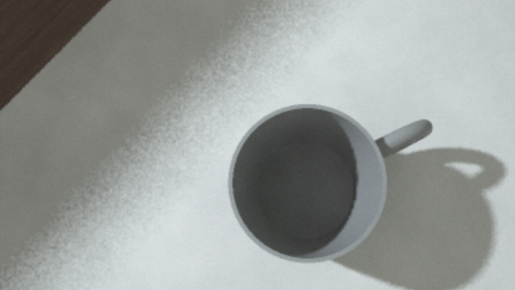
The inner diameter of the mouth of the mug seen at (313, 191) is 7.7 centimeters.
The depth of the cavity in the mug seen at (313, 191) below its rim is 7.2 centimeters.
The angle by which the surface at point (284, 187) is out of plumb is 90 degrees.
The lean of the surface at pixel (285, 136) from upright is 8 degrees.
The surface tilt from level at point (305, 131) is 82 degrees.
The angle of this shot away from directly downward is 10 degrees.
